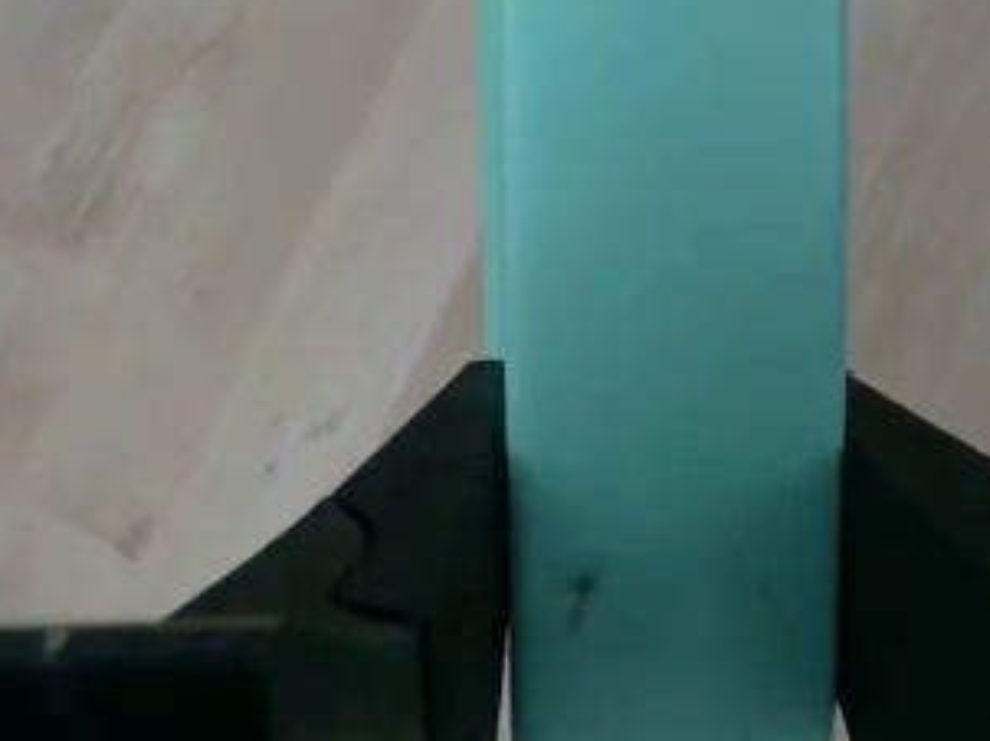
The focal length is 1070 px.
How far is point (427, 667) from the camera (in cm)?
6.3
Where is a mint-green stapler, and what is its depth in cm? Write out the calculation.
Location: (660, 106)
Edge pixels: (485, 198), (845, 192)
Apparent size = √((845 − 485)² + (198 − 192)²) = 360 px
True size ≈ 2.8 cm
Depth = focal length × true size ÷ apparent size = 1070 × 2.8 ÷ 360 = 8.3 cm
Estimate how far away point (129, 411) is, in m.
0.299
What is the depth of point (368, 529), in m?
0.071
